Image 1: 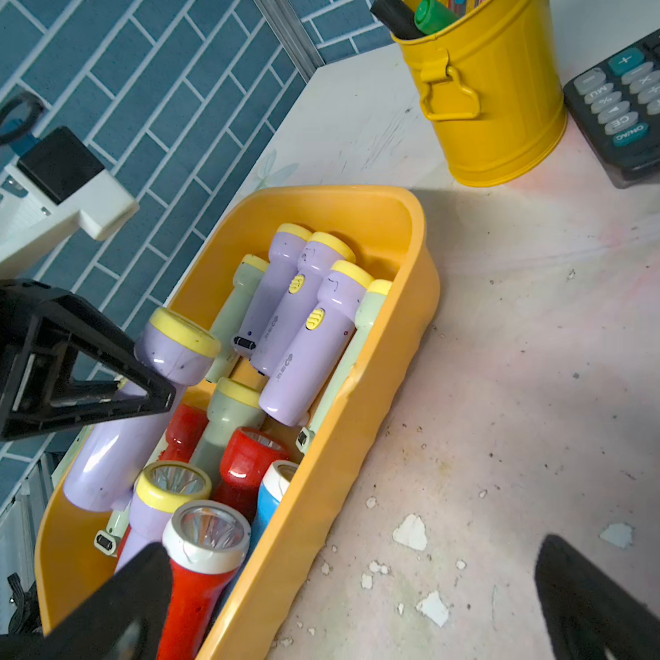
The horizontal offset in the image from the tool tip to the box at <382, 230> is 0.028 m to the right.
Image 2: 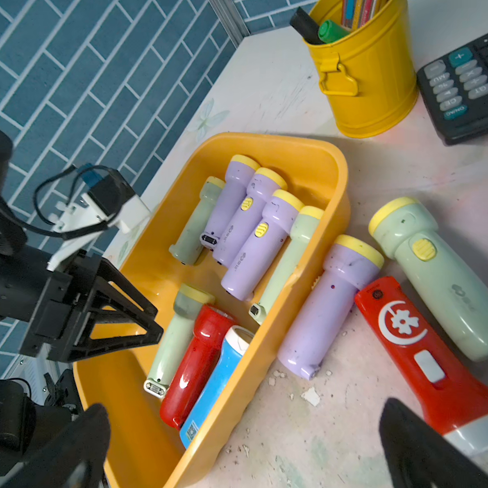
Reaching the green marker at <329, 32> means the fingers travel 0.079 m to the right, 0.143 m up and 0.236 m forward.
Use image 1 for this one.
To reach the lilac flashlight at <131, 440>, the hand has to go left.
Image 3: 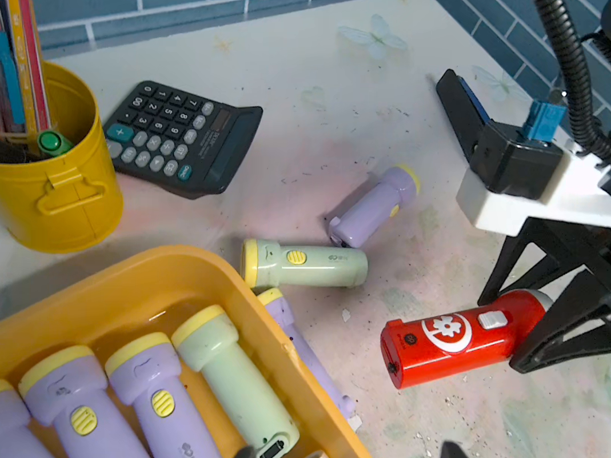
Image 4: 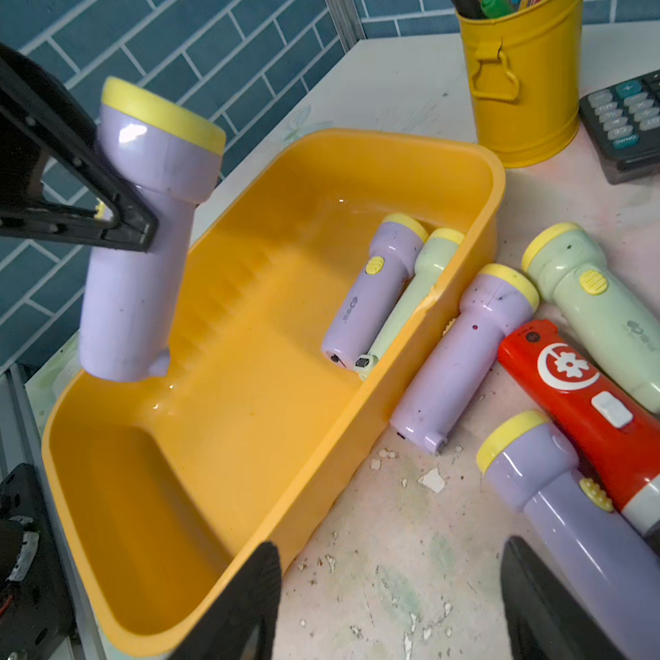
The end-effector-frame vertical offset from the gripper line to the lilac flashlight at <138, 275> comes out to 0.039 m up.
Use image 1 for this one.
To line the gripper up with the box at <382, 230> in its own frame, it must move 0.032 m up.
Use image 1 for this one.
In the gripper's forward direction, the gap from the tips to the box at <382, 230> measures 0.230 m.
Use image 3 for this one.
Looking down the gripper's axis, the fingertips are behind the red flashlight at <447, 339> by 0.117 m.
